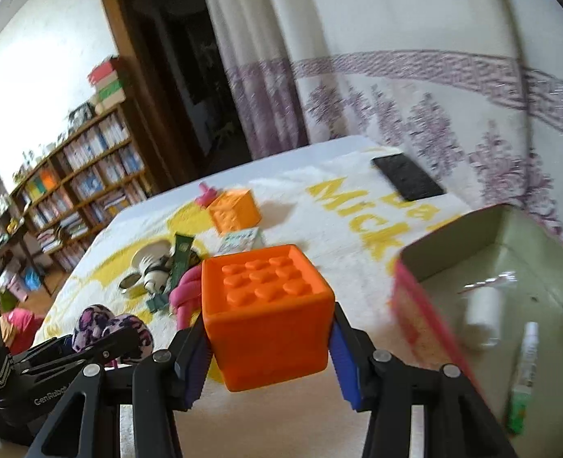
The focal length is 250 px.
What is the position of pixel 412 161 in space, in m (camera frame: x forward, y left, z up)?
(0.416, -0.250, 0.131)

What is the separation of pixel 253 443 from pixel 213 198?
434 millimetres

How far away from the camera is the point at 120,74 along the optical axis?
3.795ft

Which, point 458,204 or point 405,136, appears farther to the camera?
point 405,136

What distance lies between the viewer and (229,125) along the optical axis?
11.436ft

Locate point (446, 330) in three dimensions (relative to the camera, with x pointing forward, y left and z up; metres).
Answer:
(0.117, -0.100, -0.059)

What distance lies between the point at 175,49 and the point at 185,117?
4.164 feet

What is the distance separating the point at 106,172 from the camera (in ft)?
4.850

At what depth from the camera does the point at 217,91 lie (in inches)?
136.96

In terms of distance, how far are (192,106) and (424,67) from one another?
3.288m

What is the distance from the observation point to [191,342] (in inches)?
3.28

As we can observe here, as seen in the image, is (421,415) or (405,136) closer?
(421,415)

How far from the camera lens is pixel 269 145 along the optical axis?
0.815m

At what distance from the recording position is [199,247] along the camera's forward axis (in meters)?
0.376

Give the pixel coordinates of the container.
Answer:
[520,258]

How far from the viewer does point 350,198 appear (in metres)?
0.375

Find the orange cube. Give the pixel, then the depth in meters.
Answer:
[266, 316], 0.096 meters

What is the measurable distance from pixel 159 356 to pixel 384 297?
203mm

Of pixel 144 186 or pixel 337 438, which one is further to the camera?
pixel 144 186
